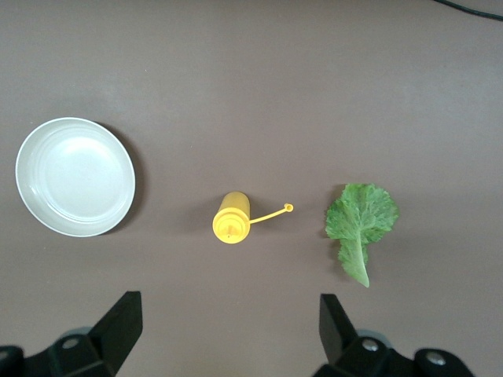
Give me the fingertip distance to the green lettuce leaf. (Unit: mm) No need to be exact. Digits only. 393
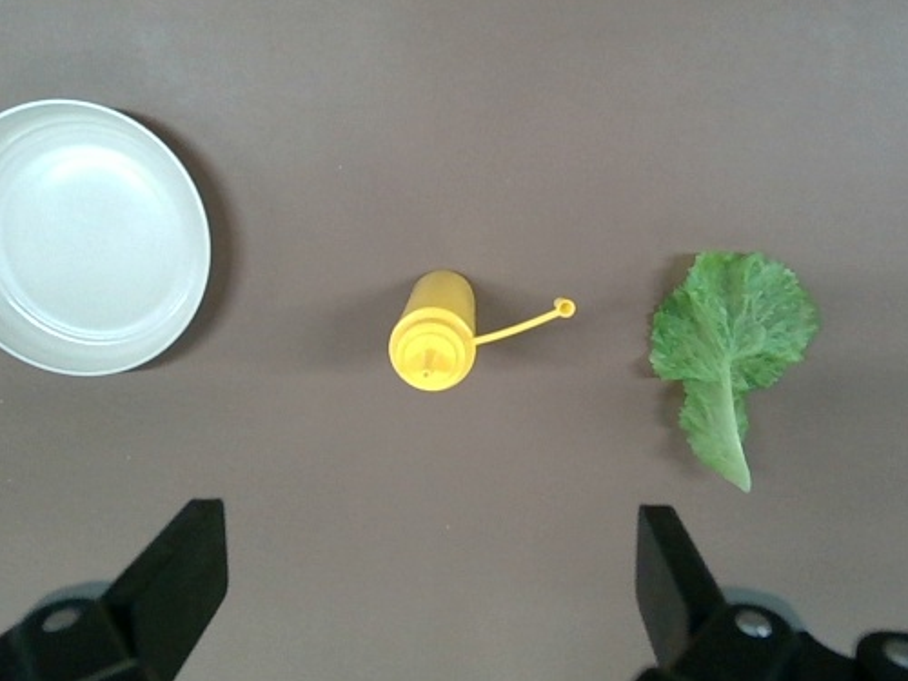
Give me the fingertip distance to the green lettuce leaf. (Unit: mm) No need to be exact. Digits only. 393
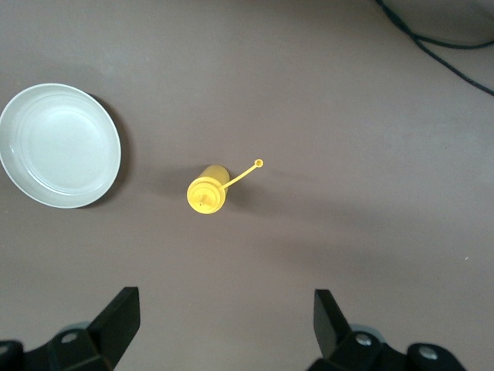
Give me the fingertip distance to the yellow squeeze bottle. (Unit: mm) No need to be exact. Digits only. 214
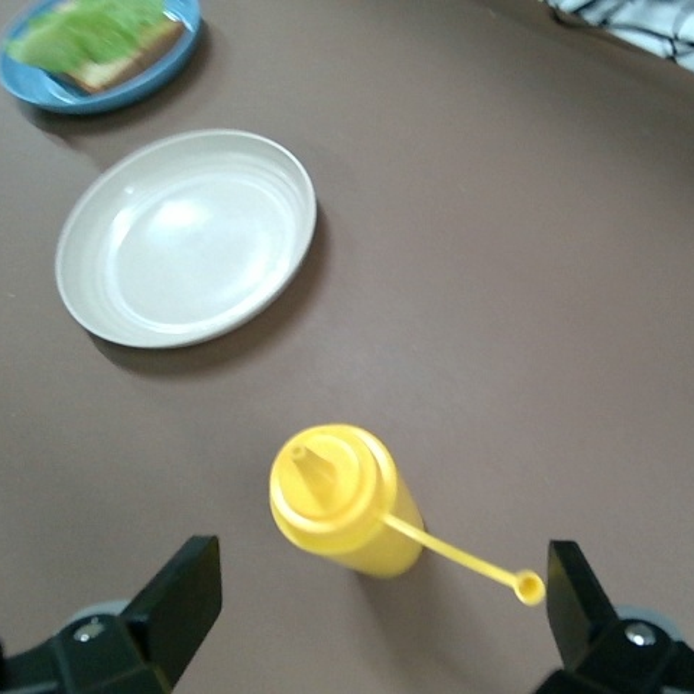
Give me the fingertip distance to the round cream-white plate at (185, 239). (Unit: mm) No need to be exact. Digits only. 358
